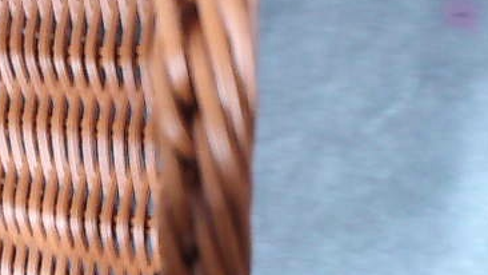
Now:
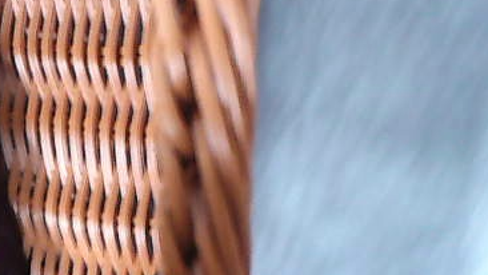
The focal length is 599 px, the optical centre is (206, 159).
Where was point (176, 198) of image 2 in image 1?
moved
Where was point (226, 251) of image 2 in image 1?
moved
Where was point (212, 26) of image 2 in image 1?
moved
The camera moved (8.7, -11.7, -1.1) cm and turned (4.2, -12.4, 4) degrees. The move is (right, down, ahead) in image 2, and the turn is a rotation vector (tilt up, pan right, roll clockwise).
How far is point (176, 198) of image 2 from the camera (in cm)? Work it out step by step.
Same point in image 1: it moved, so can't triangulate
Estimated depth ≈ 8.4 cm
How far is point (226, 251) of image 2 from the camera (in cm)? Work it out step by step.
Same point in image 1: it moved, so can't triangulate
Estimated depth ≈ 8.4 cm
